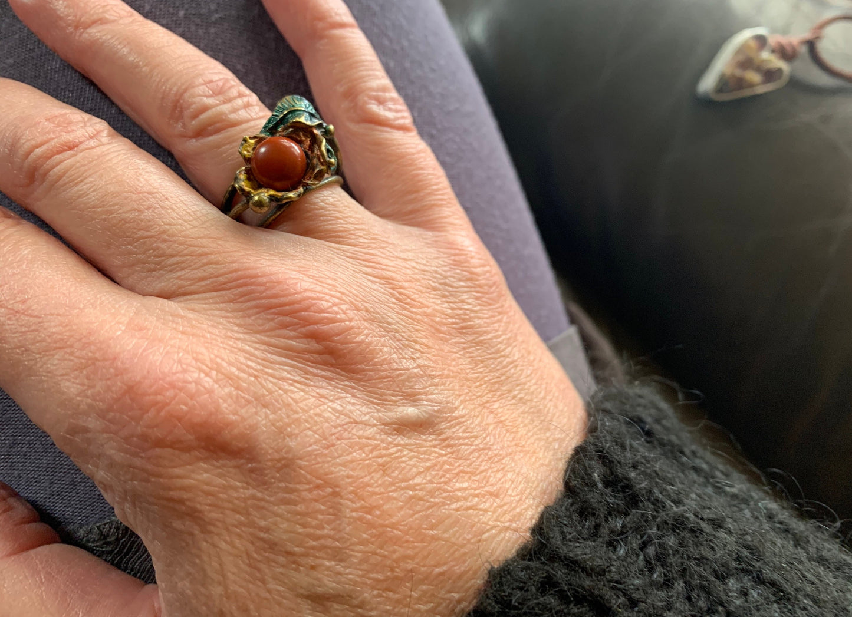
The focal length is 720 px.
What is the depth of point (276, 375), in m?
0.14
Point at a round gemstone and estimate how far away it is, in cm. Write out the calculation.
Position in the image: (279, 163)
Endpoints: (254, 153), (304, 174)
Span in pixels = sqrt((304 - 254)^2 + (174 - 153)^2) = 54 px
Physical span ≈ 1.1 cm
Distance = focal length * physical span / span in pixels = 720 * 1.1 / 54 = 14.7 cm
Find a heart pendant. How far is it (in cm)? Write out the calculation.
Position in the image: (744, 68)
Endpoints: (695, 92), (773, 53)
Span in pixels = sqrt((773 - 695)^2 + (92 - 53)^2) = 87 px
Physical span ≈ 2.4 cm
Distance = focal length * physical span / span in pixels = 720 * 2.4 / 87 = 19.9 cm
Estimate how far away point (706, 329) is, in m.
0.20
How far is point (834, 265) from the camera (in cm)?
18.5
